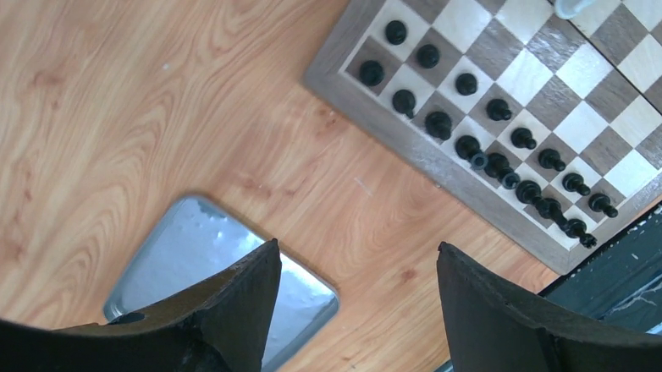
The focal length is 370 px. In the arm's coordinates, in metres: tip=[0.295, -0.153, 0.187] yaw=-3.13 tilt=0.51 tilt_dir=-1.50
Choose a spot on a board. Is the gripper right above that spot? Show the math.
Board: at (504, 41)
Spot straight below the gripper: (366, 148)
Gap right in the image ≈ 0.095 m
Gap up in the image ≈ 0.085 m
Image right, in the arm's axes = (cos(yaw), sin(yaw)) = (cos(-3.13), sin(-3.13)) = (-1.000, -0.012)
Image up, in the arm's axes = (-sin(yaw), cos(yaw)) = (0.012, -1.000)
Move = gap right * image right + gap up * image up = 0.095 * (-1.000, -0.012) + 0.085 * (0.012, -1.000) = (-0.094, -0.086) m
New position = tip + move = (0.295, -0.153) + (-0.094, -0.086) = (0.201, -0.239) m
Length of the move = sqrt((-0.094)^2 + (-0.086)^2) = 0.127 m
Lined up (within 0.02 m)? 0.127 >= 0.02, so no
